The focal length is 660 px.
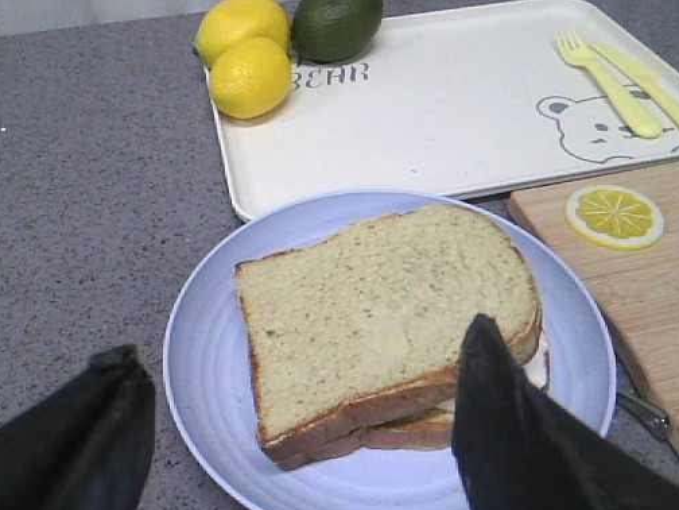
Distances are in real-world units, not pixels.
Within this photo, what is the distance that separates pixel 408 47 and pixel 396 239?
0.328 metres

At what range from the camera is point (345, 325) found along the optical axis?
1.076ft

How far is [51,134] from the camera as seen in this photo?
20.73 inches

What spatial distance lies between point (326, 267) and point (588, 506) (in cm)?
27.7

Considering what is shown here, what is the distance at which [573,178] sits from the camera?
464 mm

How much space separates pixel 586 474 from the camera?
78mm

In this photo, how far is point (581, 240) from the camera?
411 mm

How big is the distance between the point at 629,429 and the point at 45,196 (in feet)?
1.315

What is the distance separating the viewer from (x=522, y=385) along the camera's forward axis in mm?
96

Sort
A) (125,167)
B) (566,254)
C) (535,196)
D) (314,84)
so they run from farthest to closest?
1. (314,84)
2. (125,167)
3. (535,196)
4. (566,254)

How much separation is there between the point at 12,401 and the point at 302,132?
28.5cm

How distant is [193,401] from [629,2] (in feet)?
1.994

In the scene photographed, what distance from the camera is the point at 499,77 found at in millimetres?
577

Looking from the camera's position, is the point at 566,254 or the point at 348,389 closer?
the point at 348,389

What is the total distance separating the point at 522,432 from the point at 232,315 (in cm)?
29.9

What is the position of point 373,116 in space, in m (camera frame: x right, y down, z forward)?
(0.028, -0.112, 0.537)

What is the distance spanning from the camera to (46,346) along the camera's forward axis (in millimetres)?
372

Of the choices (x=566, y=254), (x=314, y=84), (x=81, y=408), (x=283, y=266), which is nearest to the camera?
(x=81, y=408)

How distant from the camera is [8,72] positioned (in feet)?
1.969

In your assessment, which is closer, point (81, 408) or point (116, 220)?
point (81, 408)

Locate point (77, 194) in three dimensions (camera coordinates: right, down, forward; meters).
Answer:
(-0.188, -0.043, 0.470)

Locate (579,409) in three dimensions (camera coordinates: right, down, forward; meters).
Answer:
(0.116, 0.075, 0.327)

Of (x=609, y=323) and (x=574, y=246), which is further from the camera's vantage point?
(x=574, y=246)
